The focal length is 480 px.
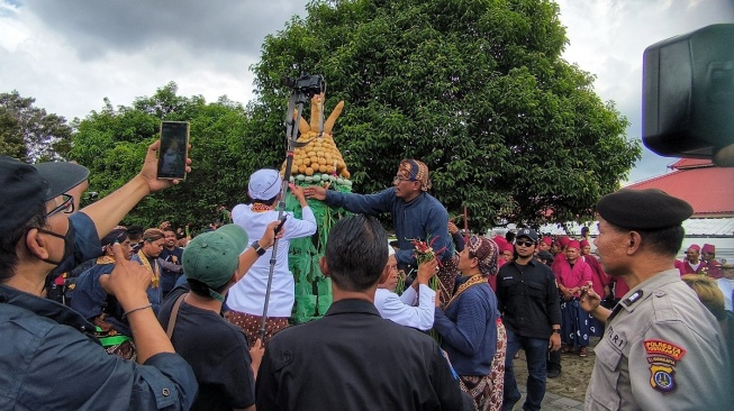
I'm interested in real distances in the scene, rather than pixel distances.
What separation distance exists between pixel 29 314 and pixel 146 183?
3.42 ft

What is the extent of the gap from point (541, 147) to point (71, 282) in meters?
9.66

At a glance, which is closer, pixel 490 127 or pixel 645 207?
pixel 645 207

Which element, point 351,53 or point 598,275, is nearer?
point 598,275

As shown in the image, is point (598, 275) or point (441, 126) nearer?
point (598, 275)

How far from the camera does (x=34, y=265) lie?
1464 mm

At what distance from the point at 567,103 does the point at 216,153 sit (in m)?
12.8

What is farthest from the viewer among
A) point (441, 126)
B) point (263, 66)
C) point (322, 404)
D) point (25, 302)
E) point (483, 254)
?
point (263, 66)

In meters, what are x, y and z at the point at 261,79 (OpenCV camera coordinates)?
(-2.83, -3.39, 12.77)

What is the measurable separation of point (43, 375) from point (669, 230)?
2.28m

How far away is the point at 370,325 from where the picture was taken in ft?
5.47

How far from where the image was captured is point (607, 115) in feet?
41.5

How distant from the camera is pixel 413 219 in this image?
407 centimetres

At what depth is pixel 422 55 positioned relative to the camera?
35.2 feet

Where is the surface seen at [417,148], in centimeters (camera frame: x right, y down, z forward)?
(112, -125, 1053)

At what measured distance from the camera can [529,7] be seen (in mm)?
12211

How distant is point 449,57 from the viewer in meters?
10.8

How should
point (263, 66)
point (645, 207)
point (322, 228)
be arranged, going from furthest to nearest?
point (263, 66), point (322, 228), point (645, 207)

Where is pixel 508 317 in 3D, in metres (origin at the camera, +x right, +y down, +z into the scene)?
(1.67, 1.32, 5.62)

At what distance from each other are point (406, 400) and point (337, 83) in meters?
10.1

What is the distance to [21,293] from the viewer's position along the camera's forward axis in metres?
1.33

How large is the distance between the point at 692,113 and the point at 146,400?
6.30 ft

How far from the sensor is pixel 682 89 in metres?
1.59
